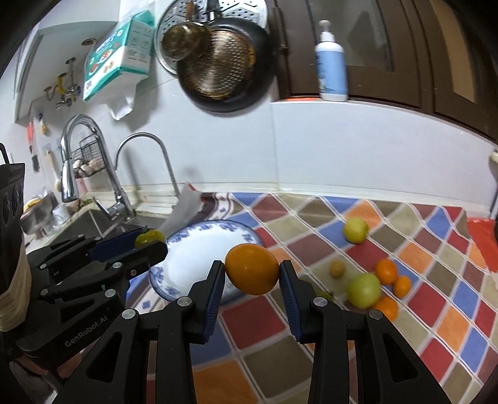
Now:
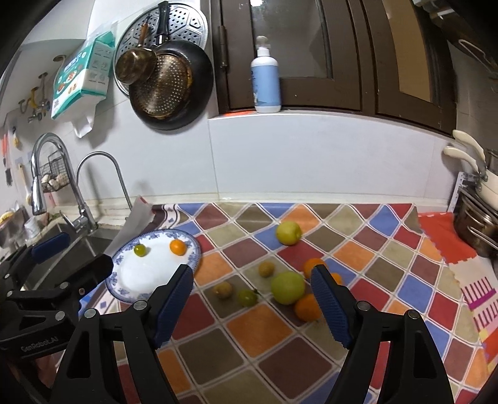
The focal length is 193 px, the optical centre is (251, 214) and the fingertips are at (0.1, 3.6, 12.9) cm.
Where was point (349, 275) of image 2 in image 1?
[413, 278]
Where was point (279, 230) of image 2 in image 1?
[348, 226]
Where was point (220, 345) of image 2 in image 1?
[293, 355]
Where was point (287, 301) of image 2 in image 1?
[364, 305]
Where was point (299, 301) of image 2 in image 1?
[376, 305]
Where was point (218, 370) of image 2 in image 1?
[289, 382]
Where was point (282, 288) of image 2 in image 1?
[360, 290]
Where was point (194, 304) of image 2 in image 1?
[259, 306]
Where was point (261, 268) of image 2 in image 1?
[333, 267]
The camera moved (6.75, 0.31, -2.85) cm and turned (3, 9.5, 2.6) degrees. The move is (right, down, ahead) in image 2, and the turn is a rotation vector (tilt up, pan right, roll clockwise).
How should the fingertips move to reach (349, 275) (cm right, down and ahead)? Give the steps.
Match in image 1: (413, 278)
Lens distortion: too large to triangulate
Estimated depth: about 28.8 cm
Right of the camera: about 16.8 cm
Down from the camera: about 10.5 cm
From the fingertips = (right, down, depth) - fingertips = (16.8, 10.5, 28.8) - (0.1, 3.6, 12.9) = (16.7, 6.9, 15.9) cm
Between the fingers? no
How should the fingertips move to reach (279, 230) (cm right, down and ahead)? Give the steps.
Match in image 1: (348, 226)
Lens distortion: too large to triangulate
Estimated depth: about 36.5 cm
Right of the camera = (x - centre x) * depth / focal length = (279 - 251) * 36.5 / 193 = 5.3 cm
Down from the camera = (y - centre y) * depth / focal length = (230 - 214) * 36.5 / 193 = 3.0 cm
From the fingertips = (right, down, depth) - fingertips = (5.3, 3.0, 36.5) - (0.1, 3.6, 12.9) = (5.2, -0.6, 23.6) cm
Between the fingers? no
